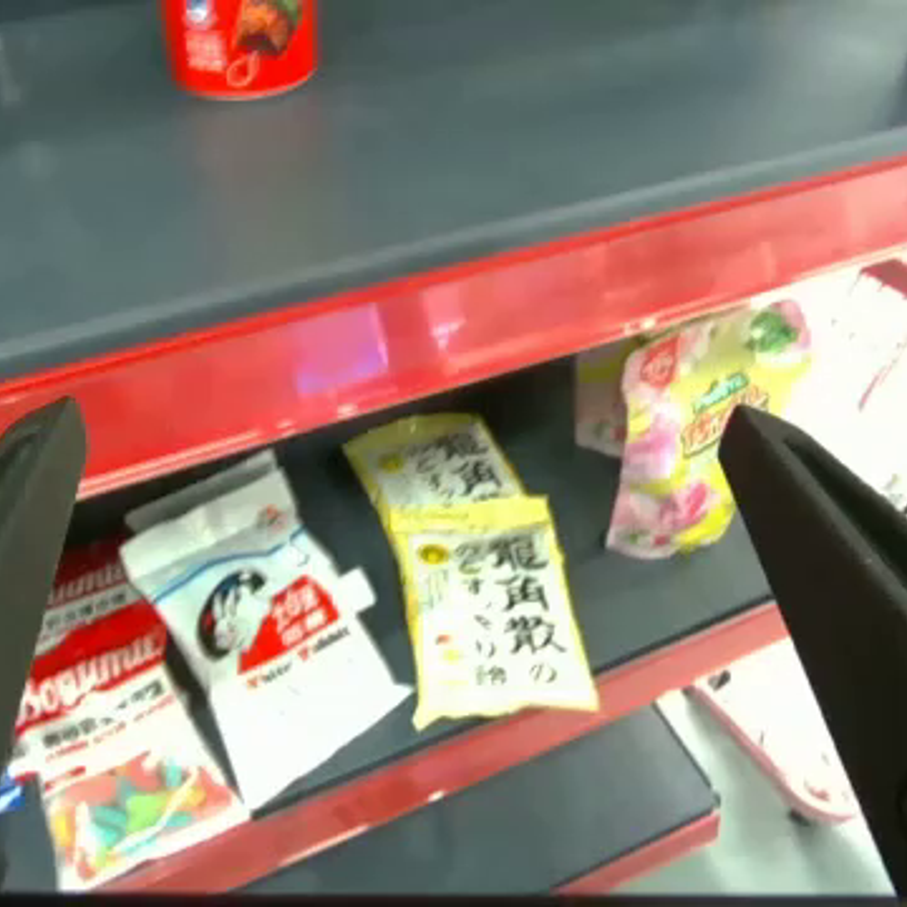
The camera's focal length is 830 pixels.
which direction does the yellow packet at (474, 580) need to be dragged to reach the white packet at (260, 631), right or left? Left
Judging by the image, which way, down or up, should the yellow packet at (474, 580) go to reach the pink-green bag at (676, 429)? Up
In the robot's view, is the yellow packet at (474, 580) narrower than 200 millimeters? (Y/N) Y
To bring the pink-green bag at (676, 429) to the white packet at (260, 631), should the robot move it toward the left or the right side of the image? Left
